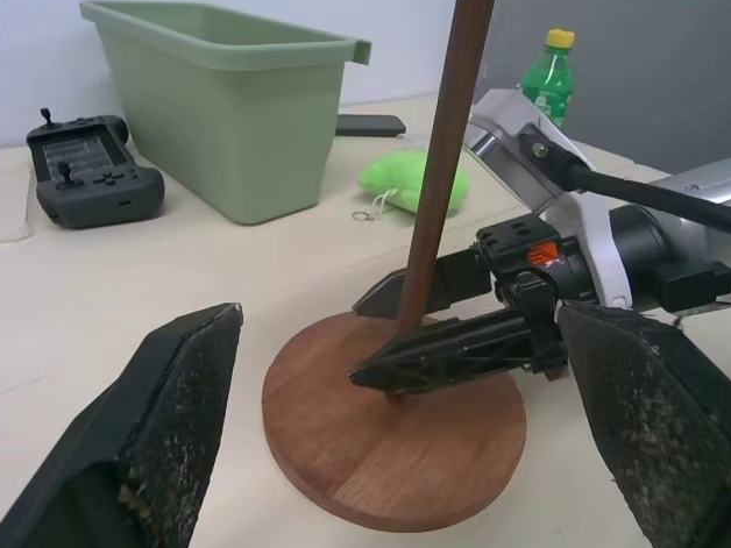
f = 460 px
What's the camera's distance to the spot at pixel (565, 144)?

About 175 millimetres

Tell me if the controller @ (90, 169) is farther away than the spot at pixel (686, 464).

Yes

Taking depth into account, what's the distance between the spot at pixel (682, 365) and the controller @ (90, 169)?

About 460 millimetres

